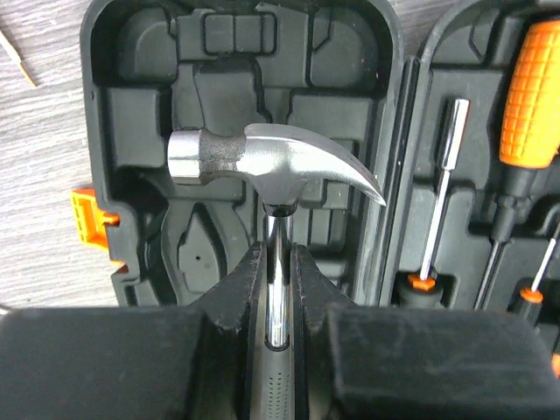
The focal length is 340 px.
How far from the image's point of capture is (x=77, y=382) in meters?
0.030

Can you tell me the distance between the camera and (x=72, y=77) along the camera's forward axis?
0.621 feet

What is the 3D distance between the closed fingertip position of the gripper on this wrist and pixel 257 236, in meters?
0.061

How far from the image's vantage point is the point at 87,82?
0.515 feet

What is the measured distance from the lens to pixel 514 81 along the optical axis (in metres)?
0.157

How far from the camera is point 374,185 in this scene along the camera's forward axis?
12.8 centimetres

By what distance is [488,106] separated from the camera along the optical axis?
6.58 inches

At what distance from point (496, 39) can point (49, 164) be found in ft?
0.840

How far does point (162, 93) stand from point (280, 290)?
0.365 feet

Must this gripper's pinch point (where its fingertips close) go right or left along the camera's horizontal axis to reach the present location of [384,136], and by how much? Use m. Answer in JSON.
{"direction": "right", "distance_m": 0.051}

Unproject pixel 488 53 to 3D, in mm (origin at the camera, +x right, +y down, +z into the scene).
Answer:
(101, -76, 164)

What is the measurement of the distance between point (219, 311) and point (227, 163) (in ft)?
0.172

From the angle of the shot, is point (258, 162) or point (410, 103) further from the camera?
point (410, 103)

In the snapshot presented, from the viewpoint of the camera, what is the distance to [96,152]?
0.170m

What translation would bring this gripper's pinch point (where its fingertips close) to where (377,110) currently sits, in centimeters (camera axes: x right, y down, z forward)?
(4.6, -6.3, 0.7)

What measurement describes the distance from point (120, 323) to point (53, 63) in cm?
20.9

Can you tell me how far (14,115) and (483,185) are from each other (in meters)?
0.269

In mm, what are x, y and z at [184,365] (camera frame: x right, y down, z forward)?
(-11, 17, 38)

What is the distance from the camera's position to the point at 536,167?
16.3cm

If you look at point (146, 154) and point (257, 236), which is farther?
point (257, 236)

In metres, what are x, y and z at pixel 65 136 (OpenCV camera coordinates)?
(-0.129, -0.045, 0.203)

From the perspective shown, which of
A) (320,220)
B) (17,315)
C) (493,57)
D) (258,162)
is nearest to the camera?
(17,315)

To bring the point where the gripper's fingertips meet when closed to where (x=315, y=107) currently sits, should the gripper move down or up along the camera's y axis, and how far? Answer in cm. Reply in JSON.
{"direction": "up", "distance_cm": 6.6}

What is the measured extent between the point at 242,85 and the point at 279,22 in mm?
37

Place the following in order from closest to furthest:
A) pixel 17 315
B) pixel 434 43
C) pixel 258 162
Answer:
pixel 17 315, pixel 258 162, pixel 434 43

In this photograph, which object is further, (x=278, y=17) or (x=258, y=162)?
(x=278, y=17)

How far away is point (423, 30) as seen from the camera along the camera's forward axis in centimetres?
16.9
